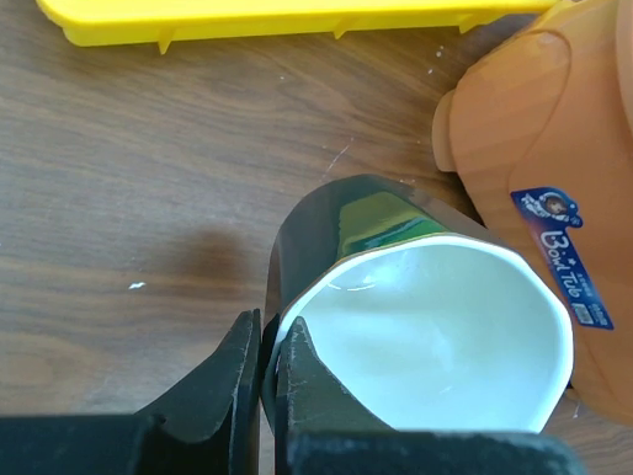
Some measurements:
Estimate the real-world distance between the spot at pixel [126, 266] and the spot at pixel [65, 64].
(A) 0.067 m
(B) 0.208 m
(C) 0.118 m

(C) 0.118 m

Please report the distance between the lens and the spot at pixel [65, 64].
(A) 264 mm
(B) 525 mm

(A) 264 mm

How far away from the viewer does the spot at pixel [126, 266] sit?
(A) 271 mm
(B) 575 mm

(A) 271 mm

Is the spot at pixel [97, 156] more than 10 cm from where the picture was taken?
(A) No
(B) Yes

(B) Yes

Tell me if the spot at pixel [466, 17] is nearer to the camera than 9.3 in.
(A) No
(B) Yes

(A) No

